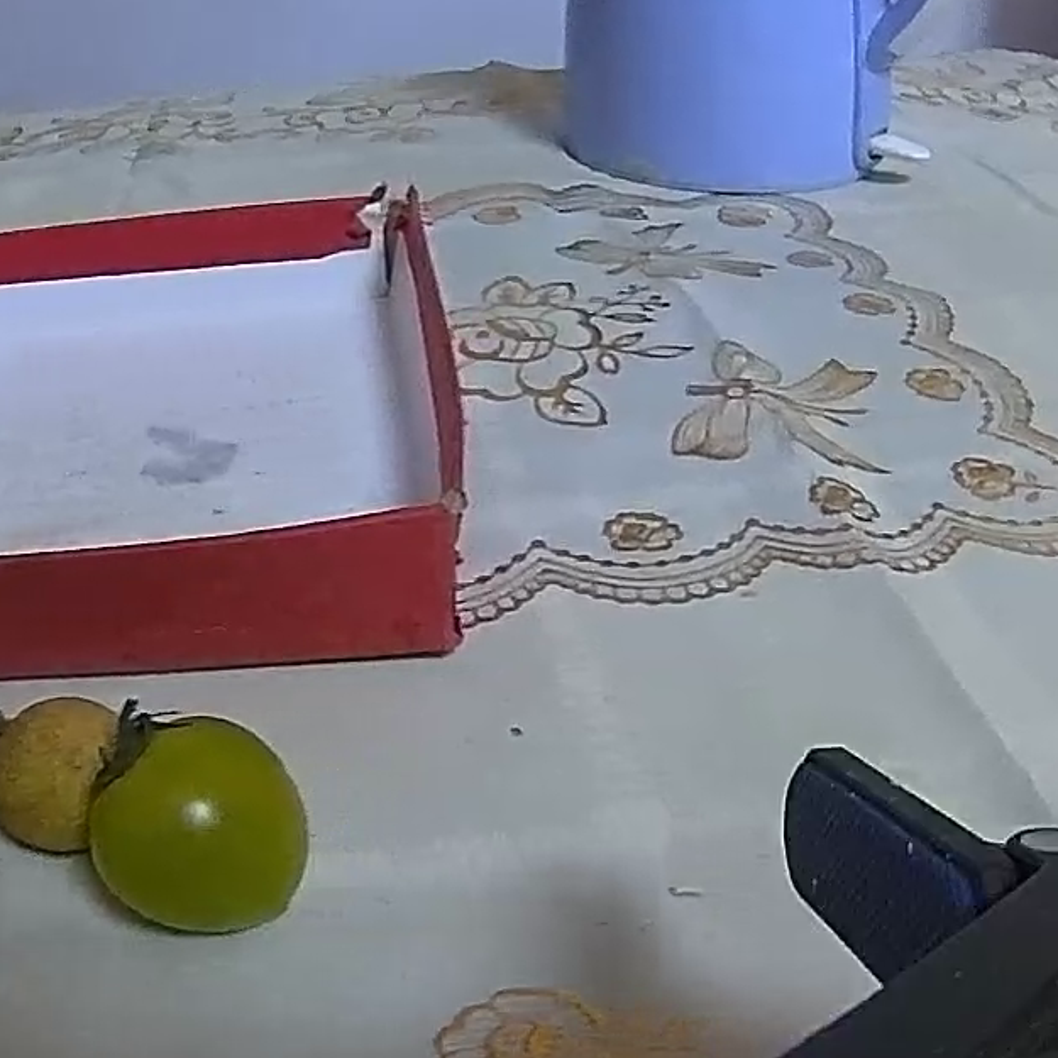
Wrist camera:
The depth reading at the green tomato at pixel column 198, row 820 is 187 mm.
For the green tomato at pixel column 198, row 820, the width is 34 mm.
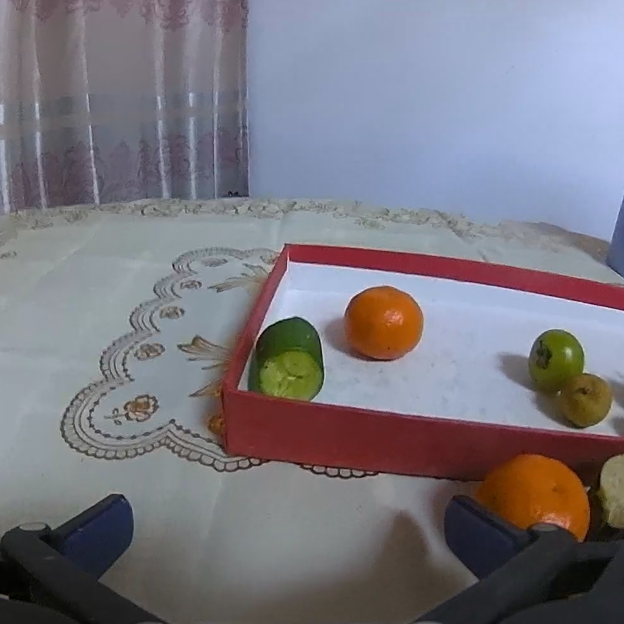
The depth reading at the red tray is 233 mm.
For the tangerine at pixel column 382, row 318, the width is 45 mm.
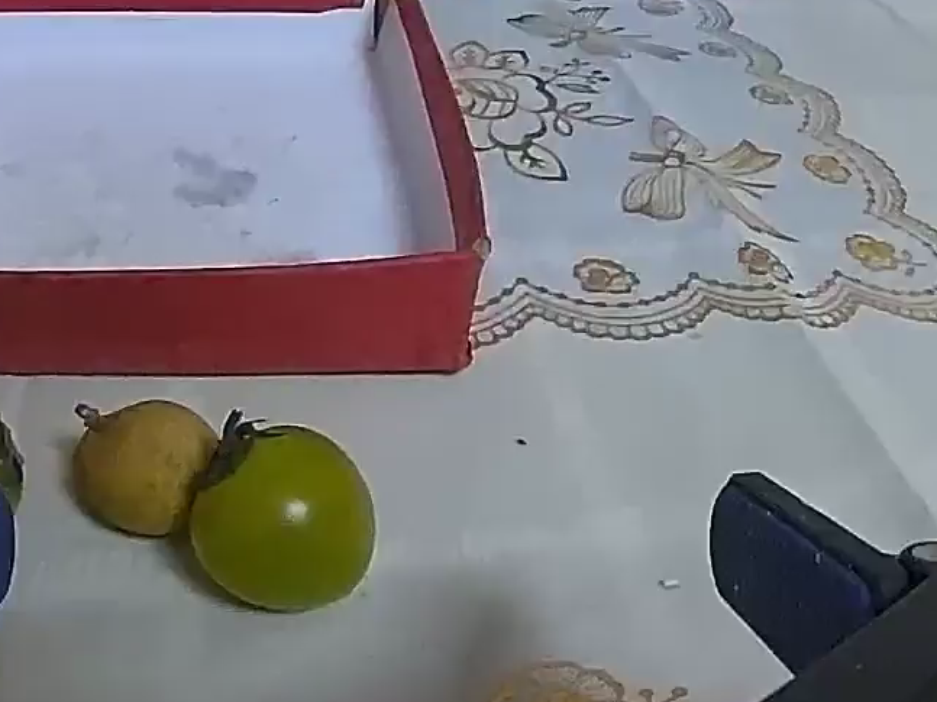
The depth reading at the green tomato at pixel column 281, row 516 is 189 mm.
